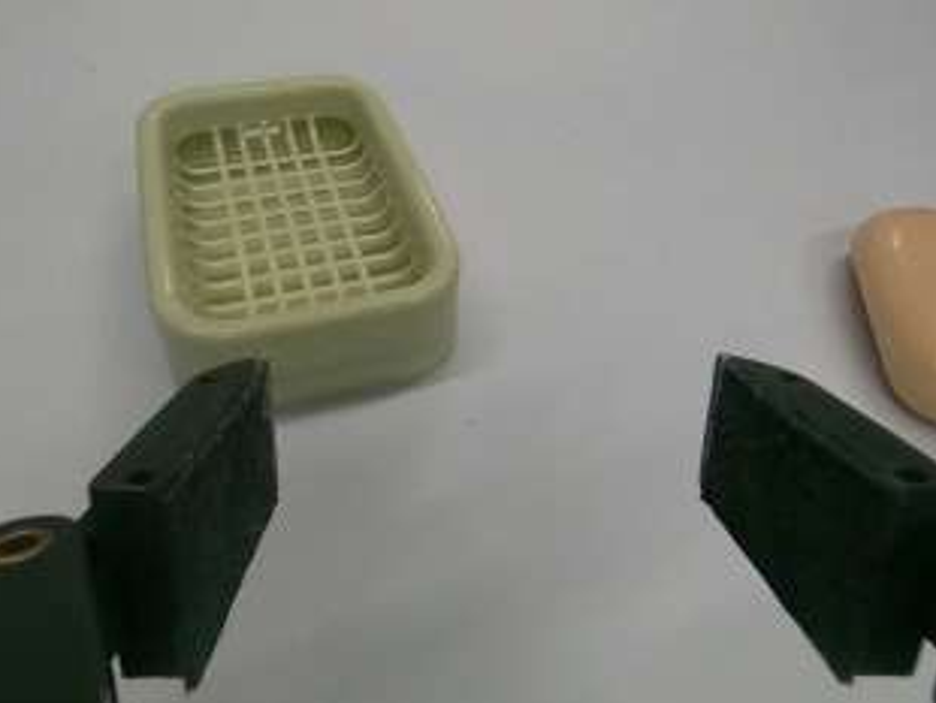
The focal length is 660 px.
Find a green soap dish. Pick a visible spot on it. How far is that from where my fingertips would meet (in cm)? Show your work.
Where the fingertips would meet: pixel (478, 405), depth ≈ 11.4 cm
Green soap dish: pixel (297, 233), depth ≈ 21.7 cm
Ahead = object depth - fingertip depth = 21.7 - 11.4 = 10.3 cm
Right of the fingertips ≈ -5.1 cm
Down from the fingertips ≈ -5.0 cm
Straight-line distance = √(ahead² + right² + down²) = √(10.3² + (-5.1)² + (-5.0)²) = 12.5 cm
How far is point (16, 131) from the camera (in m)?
0.269
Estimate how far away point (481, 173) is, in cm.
26.5
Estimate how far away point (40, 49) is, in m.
0.310
